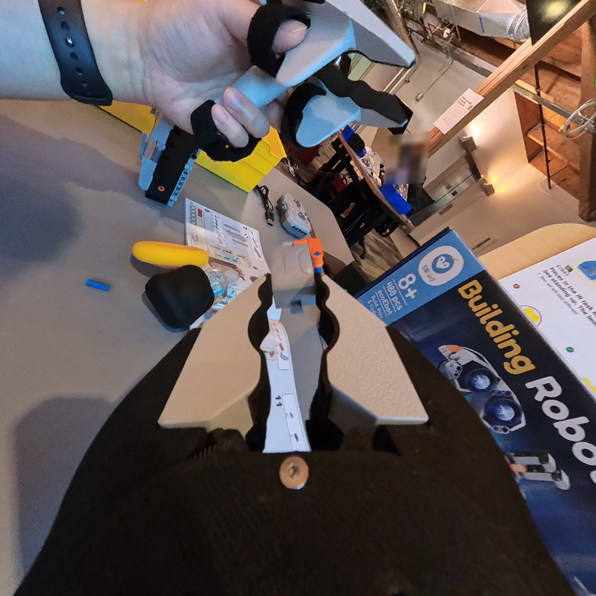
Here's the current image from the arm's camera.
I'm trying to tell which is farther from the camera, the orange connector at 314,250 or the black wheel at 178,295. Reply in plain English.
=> The more distant is the black wheel.
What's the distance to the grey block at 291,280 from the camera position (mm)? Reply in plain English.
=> I'd say 139 mm.
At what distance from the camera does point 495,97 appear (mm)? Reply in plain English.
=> I'd say 2731 mm.
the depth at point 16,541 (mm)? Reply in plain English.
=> About 123 mm from the camera.
